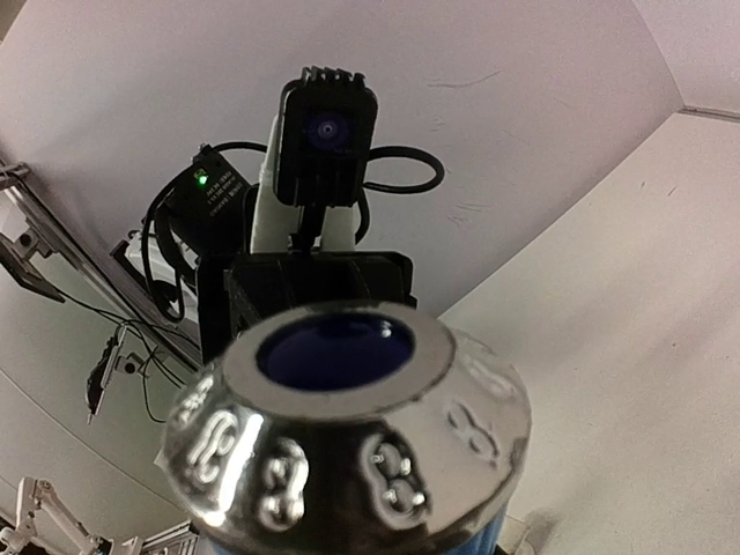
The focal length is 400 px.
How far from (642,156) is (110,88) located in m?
0.897

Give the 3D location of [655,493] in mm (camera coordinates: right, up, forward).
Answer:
(241, -176, 233)

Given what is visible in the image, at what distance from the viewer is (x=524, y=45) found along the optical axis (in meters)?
0.523

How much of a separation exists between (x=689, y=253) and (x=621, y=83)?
37.2 cm

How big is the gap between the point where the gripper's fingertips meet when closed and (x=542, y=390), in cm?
38.1

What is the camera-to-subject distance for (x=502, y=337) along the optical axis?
52.2cm

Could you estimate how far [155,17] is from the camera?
0.479 meters

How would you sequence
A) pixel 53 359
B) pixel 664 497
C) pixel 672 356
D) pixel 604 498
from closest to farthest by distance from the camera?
pixel 664 497, pixel 604 498, pixel 672 356, pixel 53 359

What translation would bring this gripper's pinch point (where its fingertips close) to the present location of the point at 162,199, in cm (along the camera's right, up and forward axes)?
(-12.0, 9.8, 11.9)

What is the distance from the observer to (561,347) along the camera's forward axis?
432 millimetres

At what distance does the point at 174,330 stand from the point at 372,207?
1.421ft

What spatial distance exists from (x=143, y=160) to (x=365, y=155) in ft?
1.894

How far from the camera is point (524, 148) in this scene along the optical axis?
1.929ft

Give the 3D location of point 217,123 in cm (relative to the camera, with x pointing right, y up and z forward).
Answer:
(-22.3, 24.1, 56.1)

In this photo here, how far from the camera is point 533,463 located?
0.349 meters

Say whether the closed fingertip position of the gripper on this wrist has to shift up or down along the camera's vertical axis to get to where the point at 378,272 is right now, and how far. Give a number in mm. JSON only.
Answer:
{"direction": "up", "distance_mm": 54}

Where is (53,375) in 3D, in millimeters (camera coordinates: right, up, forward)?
(-1194, -375, 1197)

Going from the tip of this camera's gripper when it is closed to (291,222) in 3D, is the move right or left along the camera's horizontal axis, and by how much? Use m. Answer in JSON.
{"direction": "left", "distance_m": 0.033}

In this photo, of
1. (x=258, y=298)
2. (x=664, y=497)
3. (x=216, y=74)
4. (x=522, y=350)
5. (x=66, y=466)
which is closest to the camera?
(x=258, y=298)

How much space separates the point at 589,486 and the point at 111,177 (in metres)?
0.793

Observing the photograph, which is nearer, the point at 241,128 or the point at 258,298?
the point at 258,298

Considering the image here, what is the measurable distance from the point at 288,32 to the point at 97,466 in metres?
1.846

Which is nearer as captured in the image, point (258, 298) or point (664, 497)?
point (258, 298)

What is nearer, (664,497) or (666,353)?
(664,497)

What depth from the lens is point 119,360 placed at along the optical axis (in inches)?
30.33

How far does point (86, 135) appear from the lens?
550mm

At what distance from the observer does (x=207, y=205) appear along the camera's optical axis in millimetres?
219
